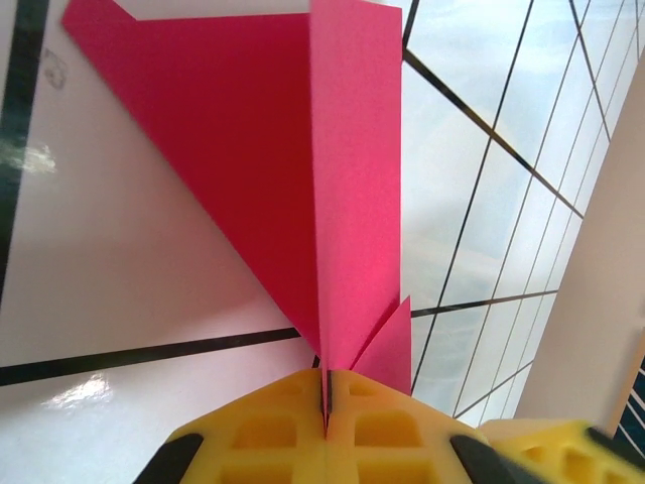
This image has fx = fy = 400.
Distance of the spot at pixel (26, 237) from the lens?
Approx. 7.0 cm
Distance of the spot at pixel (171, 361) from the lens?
Approx. 10.1 cm
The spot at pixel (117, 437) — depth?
Approx. 9.5 cm
